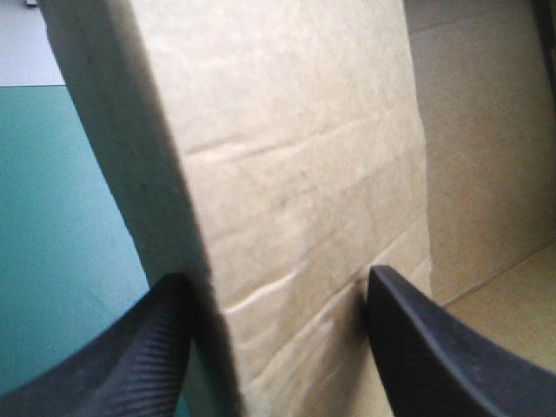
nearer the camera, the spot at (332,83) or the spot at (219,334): spot at (219,334)
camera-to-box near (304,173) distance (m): 0.110
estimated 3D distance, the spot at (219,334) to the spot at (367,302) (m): 0.045
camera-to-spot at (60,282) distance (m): 0.346
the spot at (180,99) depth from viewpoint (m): 0.084
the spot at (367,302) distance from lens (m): 0.119
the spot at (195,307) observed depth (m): 0.105
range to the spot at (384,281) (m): 0.103
